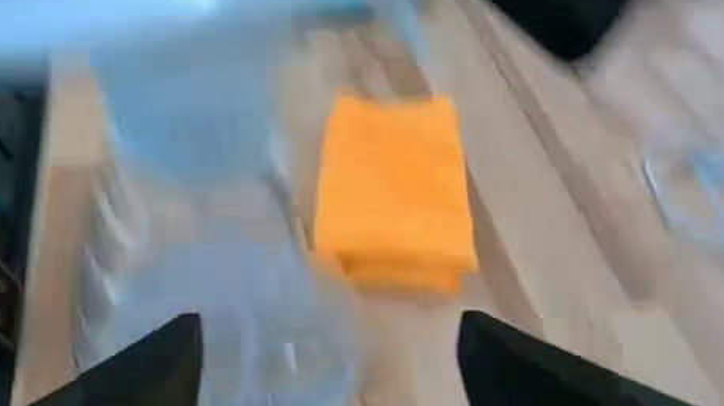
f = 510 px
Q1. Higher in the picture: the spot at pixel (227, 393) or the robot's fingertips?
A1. In the picture, the robot's fingertips appear higher than the spot at pixel (227, 393).

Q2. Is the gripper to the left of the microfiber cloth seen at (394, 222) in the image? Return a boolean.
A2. true

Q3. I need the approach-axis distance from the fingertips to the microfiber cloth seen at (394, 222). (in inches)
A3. Roughly 8.5in ahead of the tips.

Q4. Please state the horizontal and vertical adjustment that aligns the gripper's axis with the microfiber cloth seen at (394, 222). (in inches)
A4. Move 2.2in to the right and 1.7in down.

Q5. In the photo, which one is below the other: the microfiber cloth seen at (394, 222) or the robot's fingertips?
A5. The robot's fingertips appear below the microfiber cloth seen at (394, 222) in the photo.

